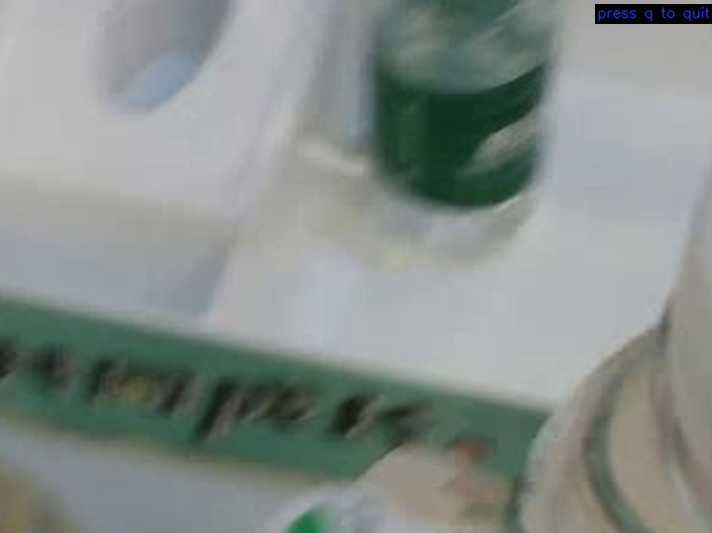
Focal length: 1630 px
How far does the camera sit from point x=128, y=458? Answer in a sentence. Point x=128, y=458 is at a depth of 537 mm.
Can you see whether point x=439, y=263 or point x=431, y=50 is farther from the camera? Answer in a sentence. As for point x=439, y=263 and point x=431, y=50, the farther away is point x=439, y=263.
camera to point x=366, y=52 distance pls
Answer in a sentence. The camera sees point x=366, y=52 at a depth of 518 mm.
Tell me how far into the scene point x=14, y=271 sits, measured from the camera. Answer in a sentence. The picture puts point x=14, y=271 at a depth of 514 mm.
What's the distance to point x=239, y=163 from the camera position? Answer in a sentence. The picture puts point x=239, y=163 at a depth of 503 mm.
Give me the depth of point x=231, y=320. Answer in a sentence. From the viewpoint of this photo, point x=231, y=320 is 487 mm away.
